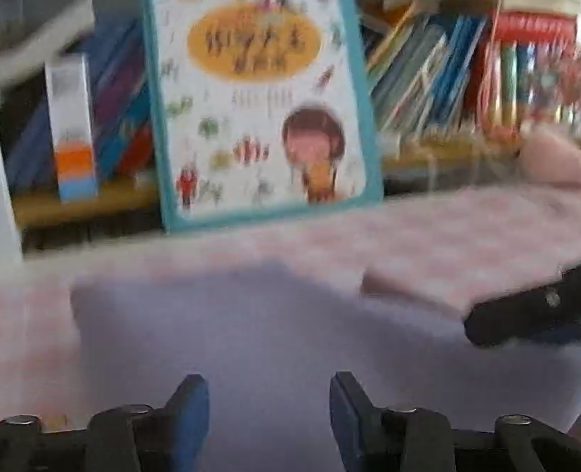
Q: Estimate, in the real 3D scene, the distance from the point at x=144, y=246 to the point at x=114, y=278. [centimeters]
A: 7.1 centimeters
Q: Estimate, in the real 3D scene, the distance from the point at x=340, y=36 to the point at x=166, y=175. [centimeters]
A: 25.0 centimeters
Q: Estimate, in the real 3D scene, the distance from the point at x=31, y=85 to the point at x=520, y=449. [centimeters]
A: 56.0 centimeters
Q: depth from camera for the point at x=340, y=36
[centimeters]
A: 56.4 centimeters
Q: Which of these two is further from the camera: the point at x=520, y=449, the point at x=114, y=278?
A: the point at x=114, y=278
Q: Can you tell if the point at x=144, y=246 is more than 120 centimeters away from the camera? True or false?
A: false
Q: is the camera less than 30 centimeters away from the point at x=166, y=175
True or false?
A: false
